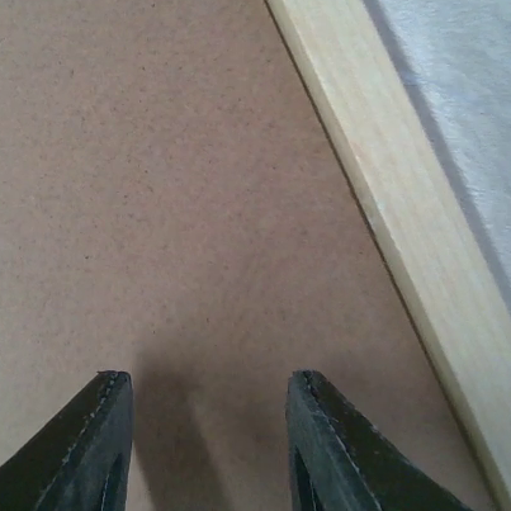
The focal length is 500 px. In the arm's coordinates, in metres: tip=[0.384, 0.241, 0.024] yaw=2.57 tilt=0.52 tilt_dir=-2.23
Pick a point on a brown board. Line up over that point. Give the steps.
Brown board: at (56, 179)
Spot straight below the gripper: (208, 387)
Gap right in the picture ≈ -0.033 m
Gap up in the picture ≈ 0.044 m
Picture right, in the arm's axes = (cos(yaw), sin(yaw)) = (cos(2.57), sin(2.57)) = (-0.841, 0.541)
Picture up, in the arm's axes = (-sin(yaw), cos(yaw)) = (-0.541, -0.841)
Move = gap right × picture right + gap up × picture up = -0.033 × (-0.841, 0.541) + 0.044 × (-0.541, -0.841) = (0.004, -0.055) m
Goal = tip + move = (0.384, 0.241) + (0.004, -0.055) = (0.388, 0.186) m
Distance to move = √(0.004² + (-0.055)²) = 0.055 m
Lined up already (within 0.02 m)? 0.055 ≥ 0.02, so no
